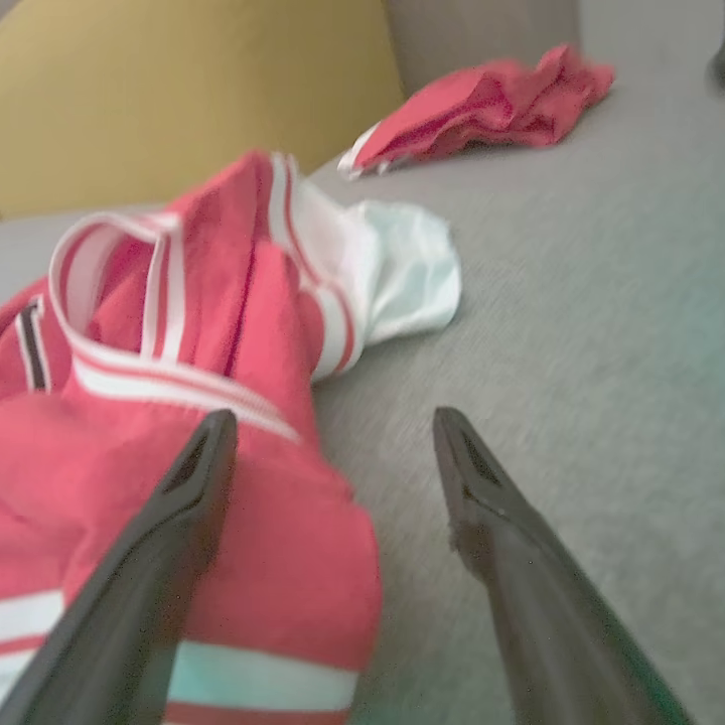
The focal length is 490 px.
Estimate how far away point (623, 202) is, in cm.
23.8
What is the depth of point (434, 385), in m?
0.18
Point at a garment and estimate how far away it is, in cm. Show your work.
Location: (499, 102)
Opposite edges: (464, 69), (481, 141)
Size in pixels = sqrt((481 - 464)^2 + (141 - 69)^2) = 74 px
True size: about 4.8 cm
Distance from the camera = focal length * true size / size in pixels = 490 * 4.8 / 74 = 31.8 cm
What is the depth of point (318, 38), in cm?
60.5
